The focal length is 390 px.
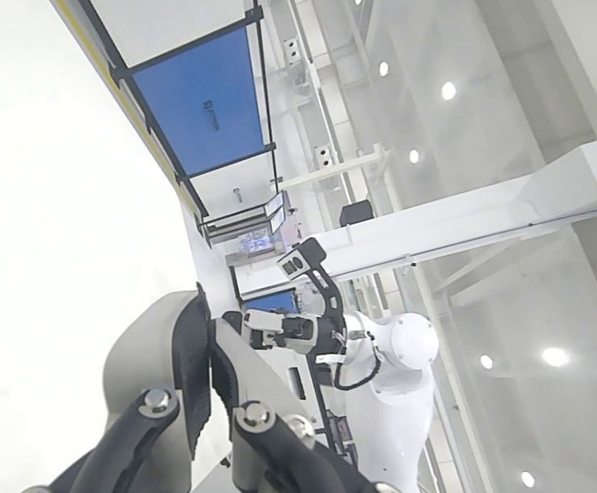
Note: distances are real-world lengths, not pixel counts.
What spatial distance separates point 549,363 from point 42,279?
4.57 metres

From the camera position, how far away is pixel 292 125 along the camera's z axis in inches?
213.73

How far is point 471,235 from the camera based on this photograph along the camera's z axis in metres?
3.65

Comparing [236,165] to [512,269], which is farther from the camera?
[512,269]

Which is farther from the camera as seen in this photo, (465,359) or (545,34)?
(465,359)

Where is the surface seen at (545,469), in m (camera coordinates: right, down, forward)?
(2.490, 2.267, 4.000)

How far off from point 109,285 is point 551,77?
4.10m

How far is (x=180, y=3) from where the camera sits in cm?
208.5

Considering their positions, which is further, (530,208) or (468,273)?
(468,273)

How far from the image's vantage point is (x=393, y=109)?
546.1 cm

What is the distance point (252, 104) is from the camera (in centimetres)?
307.7

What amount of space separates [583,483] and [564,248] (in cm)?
215.0

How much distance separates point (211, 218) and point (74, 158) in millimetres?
4301

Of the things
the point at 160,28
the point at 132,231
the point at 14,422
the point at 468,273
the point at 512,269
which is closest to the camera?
the point at 14,422

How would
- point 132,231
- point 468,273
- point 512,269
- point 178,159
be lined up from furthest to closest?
point 468,273, point 512,269, point 178,159, point 132,231

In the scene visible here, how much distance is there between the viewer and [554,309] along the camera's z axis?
3.86 m

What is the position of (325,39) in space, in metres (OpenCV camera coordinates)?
(0.267, -2.743, 5.802)

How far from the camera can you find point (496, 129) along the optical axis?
161.32 inches

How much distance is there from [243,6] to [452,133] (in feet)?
9.73

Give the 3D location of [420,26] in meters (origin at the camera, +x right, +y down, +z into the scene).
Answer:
(1.200, -2.280, 4.809)

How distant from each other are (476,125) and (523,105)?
1.483 feet

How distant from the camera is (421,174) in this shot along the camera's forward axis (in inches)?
203.12

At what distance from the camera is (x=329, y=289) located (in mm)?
478
